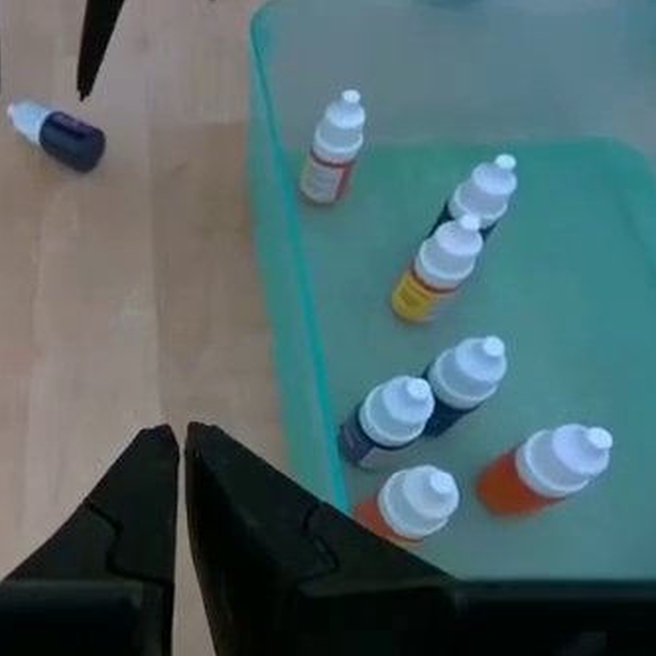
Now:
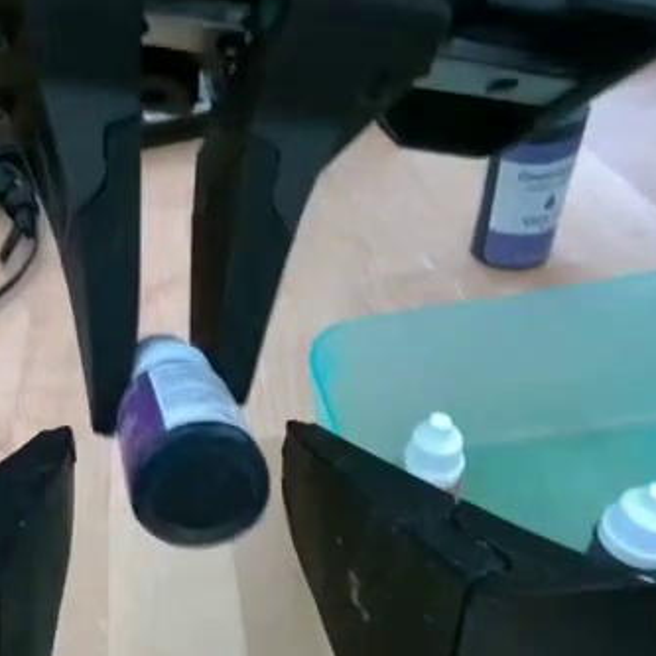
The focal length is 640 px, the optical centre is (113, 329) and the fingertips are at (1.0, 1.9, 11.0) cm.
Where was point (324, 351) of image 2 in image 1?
[264, 21]
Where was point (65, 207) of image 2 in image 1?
out of view
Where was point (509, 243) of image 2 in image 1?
out of view
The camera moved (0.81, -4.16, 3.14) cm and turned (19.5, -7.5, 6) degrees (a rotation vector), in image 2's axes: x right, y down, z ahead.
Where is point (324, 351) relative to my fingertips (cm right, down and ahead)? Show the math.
In image 1: (264, 21)
Lens distortion: small
Corrected for the turn = (264, 21) rotated by (-19.5, 7.5, -6) degrees = (316, 236)
Disparity in y = 236 − 351 = -115 px
Pixels from centre = 236 − 329 = -93 px
Depth = (focal length × move down − pixels from centre × move ahead) / disparity = (640 × (-4.16) − (-93) × 3.14) / (-115) = (-2662.4 − (-292.02)) / (-115) = -2370.38 / (-115) = 20.6 cm
Right of the camera = (x − centre x) × depth / focal length = (324 − 113) × 20.6 / 640 = 6.8 cm
Down from the camera = (y − centre y) × depth / focal length = (351 − 329) × 20.6 / 640 = 0.7 cm
From the fingertips = (right, down, depth) − fingertips = (6.8, 0.7, 20.6) − (1.0, 1.9, 11.0) = (5.8, -1.2, 9.6) cm
Between the fingers? no
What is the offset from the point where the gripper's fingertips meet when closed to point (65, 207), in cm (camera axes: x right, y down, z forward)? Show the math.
In image 1: out of view, so can't triangulate
Depth ≈ 11.3 cm
Right of the camera = (x − centre x) × depth / focal length = (65 − 113) × 11.3 / 640 = -0.8 cm
Down from the camera = (y − centre y) × depth / focal length = (207 − 329) × 11.3 / 640 = -2.2 cm
From the fingertips = (right, down, depth) − fingertips = (-0.8, -2.2, 11.3) − (1.0, 1.9, 11.0) = (-1.8, -4.1, 0.3) cm
Between the fingers? no
